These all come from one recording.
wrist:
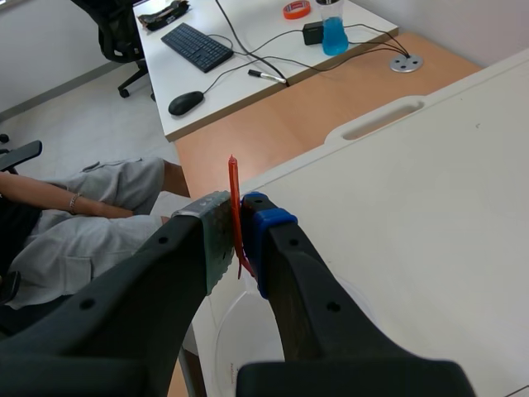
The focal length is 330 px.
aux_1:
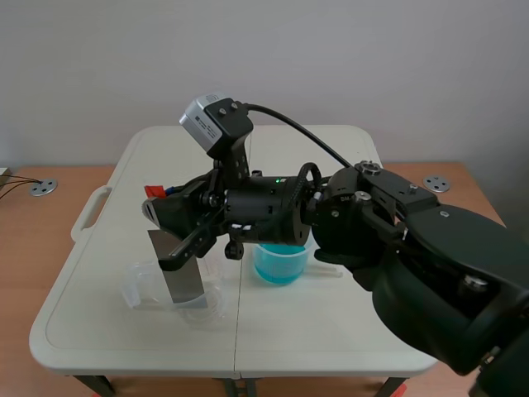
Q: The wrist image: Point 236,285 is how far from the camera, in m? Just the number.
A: 0.301
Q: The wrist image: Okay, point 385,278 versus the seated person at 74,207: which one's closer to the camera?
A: point 385,278
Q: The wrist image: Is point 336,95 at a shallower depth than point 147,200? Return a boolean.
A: True
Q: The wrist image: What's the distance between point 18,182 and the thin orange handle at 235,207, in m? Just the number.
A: 1.090
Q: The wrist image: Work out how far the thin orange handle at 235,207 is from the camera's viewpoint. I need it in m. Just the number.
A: 0.122
